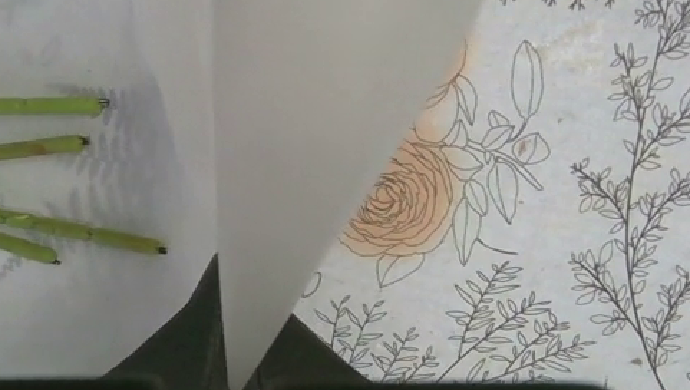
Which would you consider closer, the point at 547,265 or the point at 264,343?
the point at 264,343

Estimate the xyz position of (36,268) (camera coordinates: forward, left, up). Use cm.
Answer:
(18.8, 10.0, -2.4)

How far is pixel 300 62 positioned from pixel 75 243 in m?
0.091

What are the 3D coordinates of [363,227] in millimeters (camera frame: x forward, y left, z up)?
(185, -5, -9)

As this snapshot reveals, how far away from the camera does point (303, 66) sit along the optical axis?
177mm

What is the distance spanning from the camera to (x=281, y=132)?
180mm

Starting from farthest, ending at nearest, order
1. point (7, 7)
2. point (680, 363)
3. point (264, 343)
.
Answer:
point (680, 363) > point (7, 7) > point (264, 343)

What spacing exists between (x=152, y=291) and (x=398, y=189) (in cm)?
8.3

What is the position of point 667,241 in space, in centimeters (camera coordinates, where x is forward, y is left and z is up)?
(18.5, -8.8, -1.3)

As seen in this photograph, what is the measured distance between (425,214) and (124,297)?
9.8 centimetres

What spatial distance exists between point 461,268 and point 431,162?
3.3 centimetres

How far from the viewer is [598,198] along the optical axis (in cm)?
18.2

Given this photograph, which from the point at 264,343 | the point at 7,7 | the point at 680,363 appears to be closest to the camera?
the point at 264,343

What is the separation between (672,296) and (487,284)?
50 mm

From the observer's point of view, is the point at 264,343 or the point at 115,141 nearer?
the point at 264,343

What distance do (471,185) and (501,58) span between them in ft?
0.117

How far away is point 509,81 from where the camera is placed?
0.574 ft

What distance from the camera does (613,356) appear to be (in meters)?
0.192

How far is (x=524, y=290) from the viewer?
0.618ft

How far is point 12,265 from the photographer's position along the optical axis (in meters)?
0.188

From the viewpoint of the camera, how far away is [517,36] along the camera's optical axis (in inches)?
6.78

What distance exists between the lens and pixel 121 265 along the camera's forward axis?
0.188 metres
